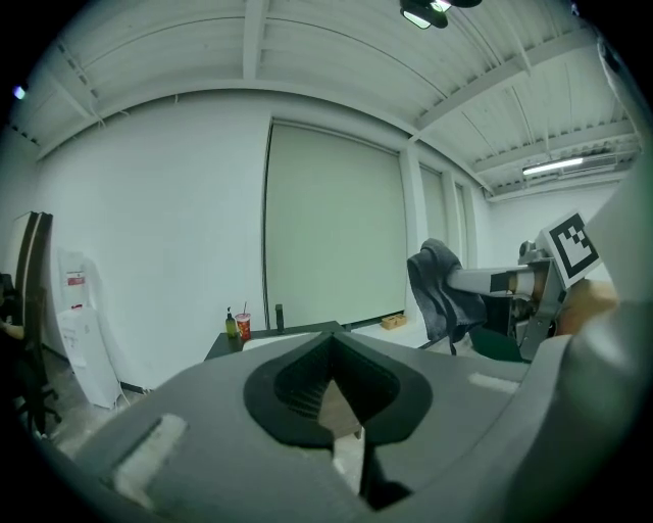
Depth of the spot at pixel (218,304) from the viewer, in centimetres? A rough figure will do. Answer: The depth is 88 centimetres.
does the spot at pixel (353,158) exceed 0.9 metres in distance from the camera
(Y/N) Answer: Y
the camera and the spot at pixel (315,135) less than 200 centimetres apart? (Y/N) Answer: Y
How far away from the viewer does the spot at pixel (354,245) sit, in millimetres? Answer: The camera is 1454 millimetres from the spot at pixel (354,245).
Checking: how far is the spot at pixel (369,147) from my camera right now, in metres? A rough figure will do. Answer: 1.50 metres.
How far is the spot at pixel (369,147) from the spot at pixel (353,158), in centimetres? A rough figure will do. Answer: Best guess: 32 centimetres.
